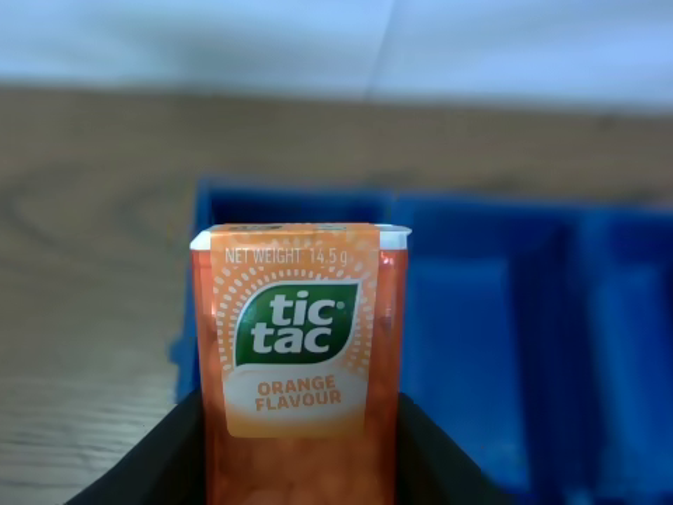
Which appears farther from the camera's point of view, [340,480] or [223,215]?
[223,215]

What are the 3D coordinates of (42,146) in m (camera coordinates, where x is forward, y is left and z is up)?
(0.304, 0.209, 0.076)

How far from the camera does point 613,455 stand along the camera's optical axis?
217mm

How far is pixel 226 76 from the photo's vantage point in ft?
0.97

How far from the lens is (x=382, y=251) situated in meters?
0.08

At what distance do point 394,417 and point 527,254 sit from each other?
0.766ft

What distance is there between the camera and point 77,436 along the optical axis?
24.8cm

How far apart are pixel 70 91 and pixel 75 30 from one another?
0.259ft

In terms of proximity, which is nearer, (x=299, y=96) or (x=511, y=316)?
(x=511, y=316)

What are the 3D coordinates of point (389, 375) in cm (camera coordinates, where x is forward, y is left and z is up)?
(8.0, -0.9, -2.1)

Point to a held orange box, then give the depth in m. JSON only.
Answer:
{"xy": [302, 337], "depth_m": 0.076}

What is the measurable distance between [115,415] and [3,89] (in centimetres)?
25.5

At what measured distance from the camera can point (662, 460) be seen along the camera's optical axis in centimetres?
28.0

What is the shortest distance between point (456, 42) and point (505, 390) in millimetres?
209

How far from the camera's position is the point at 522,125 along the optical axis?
0.36m

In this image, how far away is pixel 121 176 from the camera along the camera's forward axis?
1.001 feet

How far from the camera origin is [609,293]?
234 millimetres
